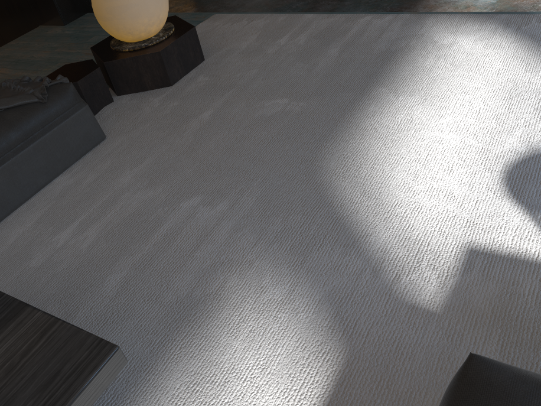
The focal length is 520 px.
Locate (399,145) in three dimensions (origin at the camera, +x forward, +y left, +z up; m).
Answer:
(2.26, -0.55, 0.25)

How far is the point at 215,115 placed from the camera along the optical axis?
279cm

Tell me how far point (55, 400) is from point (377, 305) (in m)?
0.93

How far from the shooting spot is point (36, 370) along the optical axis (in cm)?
128

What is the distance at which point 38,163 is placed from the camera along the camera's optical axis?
2.51 metres

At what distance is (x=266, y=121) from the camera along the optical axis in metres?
2.64

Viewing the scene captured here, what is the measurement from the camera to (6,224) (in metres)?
2.38

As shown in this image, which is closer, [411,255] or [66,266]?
[411,255]

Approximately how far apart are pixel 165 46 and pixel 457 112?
1.73 metres

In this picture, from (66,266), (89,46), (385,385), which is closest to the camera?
(385,385)

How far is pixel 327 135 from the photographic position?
2.43 metres

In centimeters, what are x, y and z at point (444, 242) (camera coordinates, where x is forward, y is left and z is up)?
(177, -58, -13)

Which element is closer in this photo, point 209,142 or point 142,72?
point 209,142

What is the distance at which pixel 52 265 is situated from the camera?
2.09 meters

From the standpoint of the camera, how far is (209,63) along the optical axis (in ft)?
11.0

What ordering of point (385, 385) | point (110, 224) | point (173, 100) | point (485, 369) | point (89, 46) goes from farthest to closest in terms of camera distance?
1. point (89, 46)
2. point (173, 100)
3. point (110, 224)
4. point (385, 385)
5. point (485, 369)

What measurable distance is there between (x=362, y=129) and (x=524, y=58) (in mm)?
947

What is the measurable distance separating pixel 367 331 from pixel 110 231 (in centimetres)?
117

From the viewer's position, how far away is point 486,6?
4326 mm

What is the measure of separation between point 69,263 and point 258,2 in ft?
14.2

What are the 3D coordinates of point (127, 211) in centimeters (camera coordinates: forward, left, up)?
(227, 62, -4)

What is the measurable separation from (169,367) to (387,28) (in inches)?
98.6
